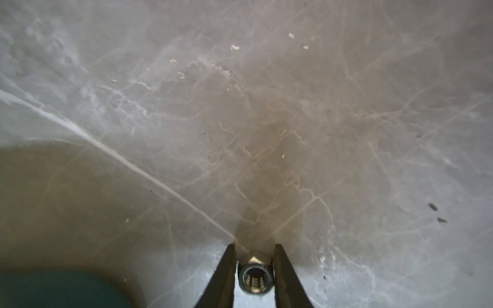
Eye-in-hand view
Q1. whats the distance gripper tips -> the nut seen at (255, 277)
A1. 1.4 cm.

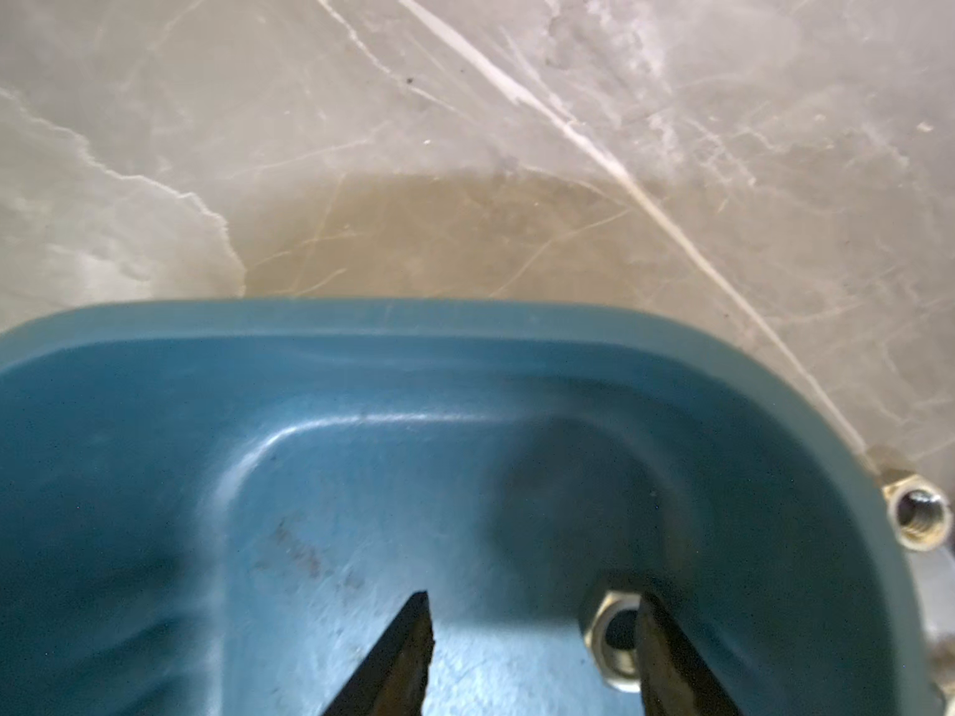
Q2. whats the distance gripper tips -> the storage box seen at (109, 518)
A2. 10.1 cm.

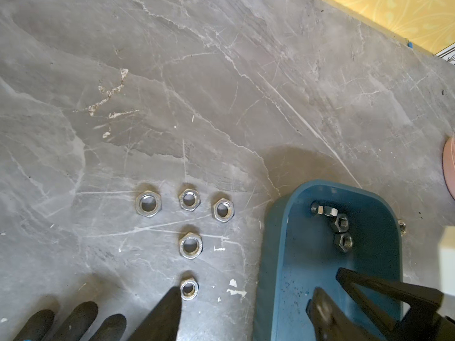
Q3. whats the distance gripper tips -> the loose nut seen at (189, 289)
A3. 15.0 cm.

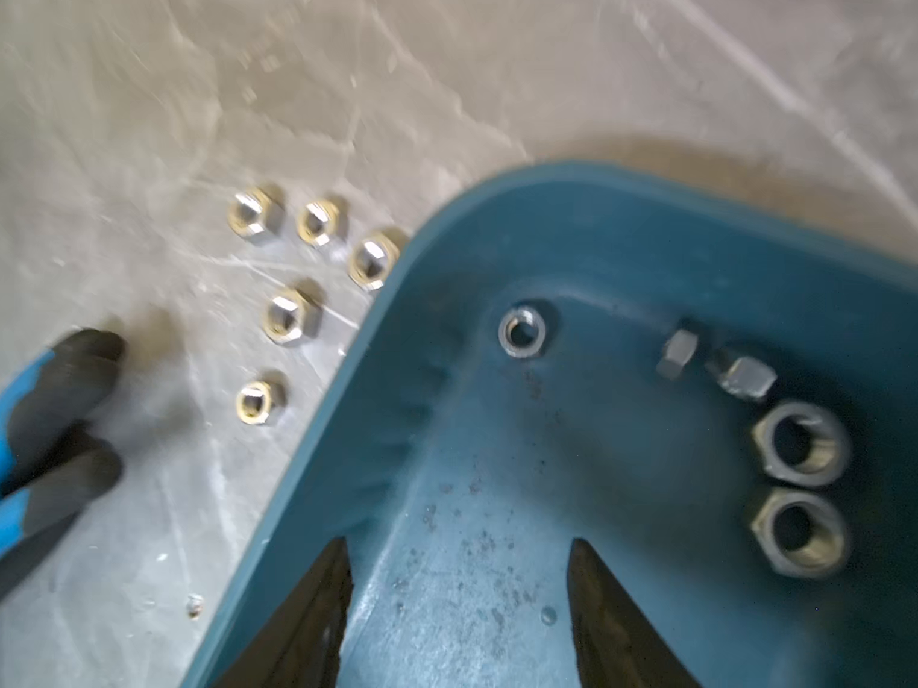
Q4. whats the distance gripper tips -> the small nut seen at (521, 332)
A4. 9.1 cm.

